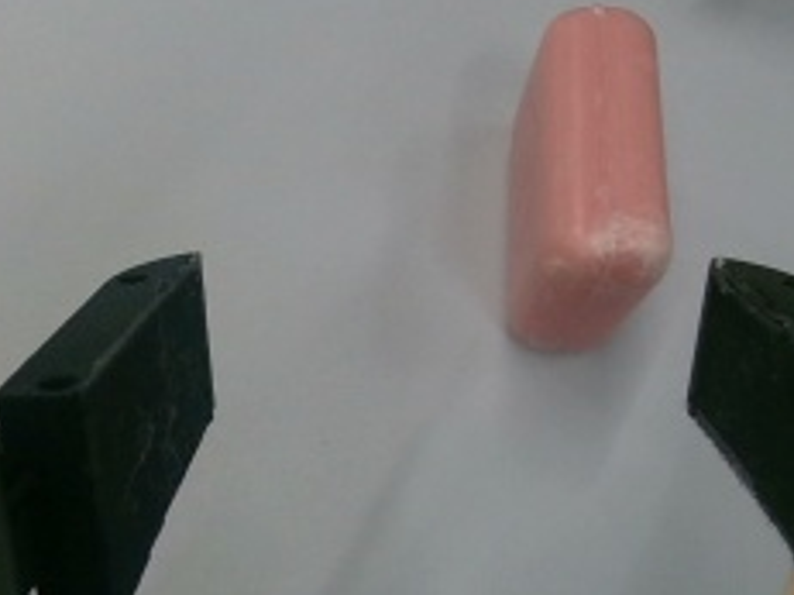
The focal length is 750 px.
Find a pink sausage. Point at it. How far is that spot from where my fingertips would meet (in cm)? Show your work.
Where the fingertips would meet: pixel (439, 291), depth ≈ 10.8 cm
Pink sausage: pixel (589, 235), depth ≈ 16.1 cm
Ahead = object depth - fingertip depth = 16.1 - 10.8 = 5.3 cm
Right of the fingertips ≈ 3.5 cm
Down from the fingertips ≈ -1.4 cm
Straight-line distance = √(ahead² + right² + down²) = √(5.3² + 3.5² + (-1.4)²) = 6.5 cm
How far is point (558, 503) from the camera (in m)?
0.191
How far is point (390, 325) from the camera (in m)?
0.208
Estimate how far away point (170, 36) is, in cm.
24.4
